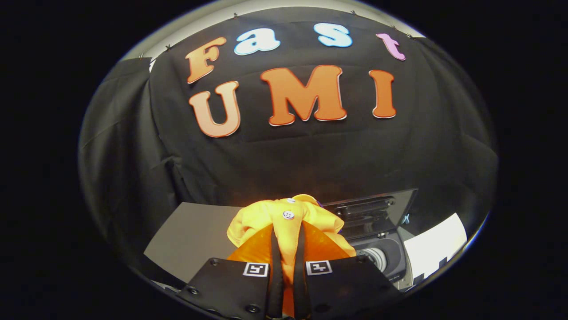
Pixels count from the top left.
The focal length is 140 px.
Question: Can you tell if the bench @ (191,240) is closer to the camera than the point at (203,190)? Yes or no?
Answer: yes

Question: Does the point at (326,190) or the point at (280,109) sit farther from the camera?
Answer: point at (326,190)

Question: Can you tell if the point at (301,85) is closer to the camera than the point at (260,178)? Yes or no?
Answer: yes

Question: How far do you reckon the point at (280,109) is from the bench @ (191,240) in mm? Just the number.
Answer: 687

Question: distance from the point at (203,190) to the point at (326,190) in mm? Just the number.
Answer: 830

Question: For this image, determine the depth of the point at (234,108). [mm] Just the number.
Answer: 612

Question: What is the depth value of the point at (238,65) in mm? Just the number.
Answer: 505

